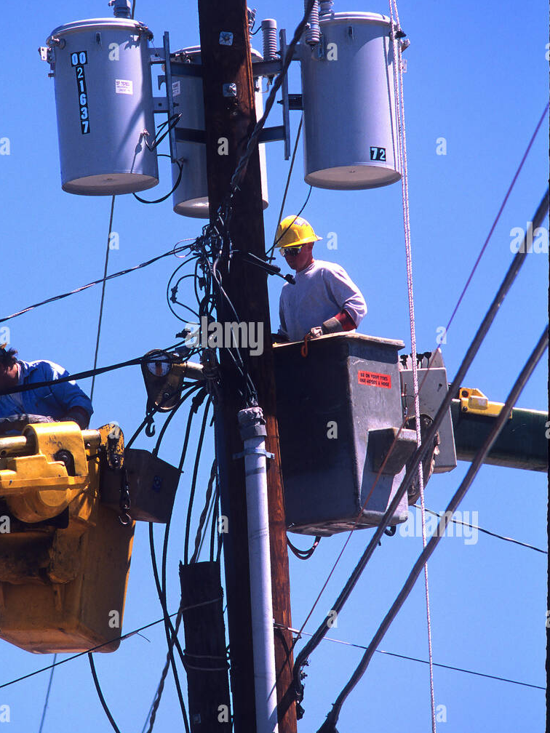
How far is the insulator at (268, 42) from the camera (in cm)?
1146.9
